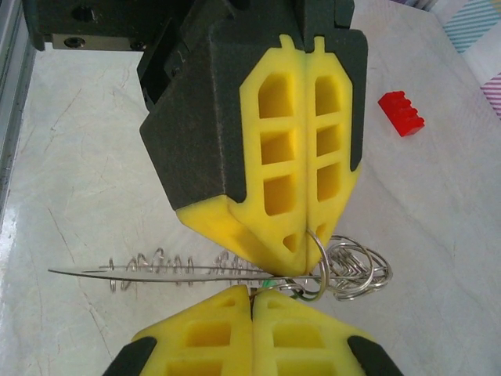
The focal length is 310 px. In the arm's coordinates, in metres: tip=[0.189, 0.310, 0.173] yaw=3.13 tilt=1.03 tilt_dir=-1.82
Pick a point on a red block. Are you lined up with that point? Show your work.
Red block: at (397, 107)
Where the gripper would land if lowered straight down: (172, 341)
Error right in the image ≈ 0.269 m
Error up in the image ≈ 0.294 m
Image right, in the arm's axes = (cos(yaw), sin(yaw)) = (cos(3.13), sin(3.13)) = (-1.000, 0.012)
Image up, in the arm's axes = (-sin(yaw), cos(yaw)) = (-0.012, -1.000)
Move = error right × image right + error up × image up = 0.269 × (-1.000, 0.012) + 0.294 × (-0.012, -1.000) = (-0.273, -0.291) m
New position = tip + move = (0.189, 0.310) + (-0.273, -0.291) = (-0.084, 0.019) m
Length of the move = √((-0.273)² + (-0.291)²) = 0.399 m
Lined up (within 0.02 m)? 0.399 ≥ 0.02, so no
